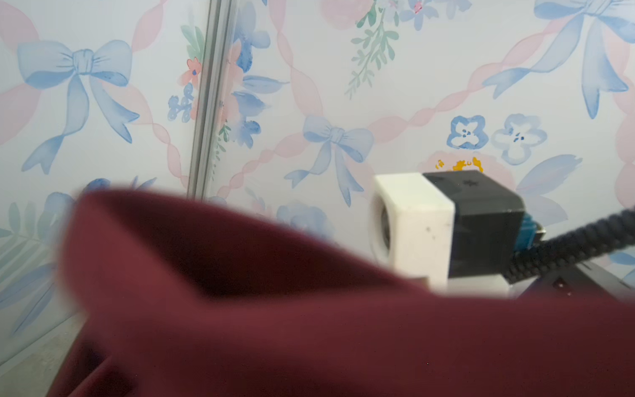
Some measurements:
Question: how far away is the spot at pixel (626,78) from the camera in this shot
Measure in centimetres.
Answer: About 40.5 cm

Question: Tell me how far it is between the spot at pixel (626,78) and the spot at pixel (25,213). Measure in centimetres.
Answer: About 83.5 cm

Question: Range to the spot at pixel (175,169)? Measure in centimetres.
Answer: About 60.7 cm

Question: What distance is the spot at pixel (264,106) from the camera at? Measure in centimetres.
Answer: About 58.5 cm

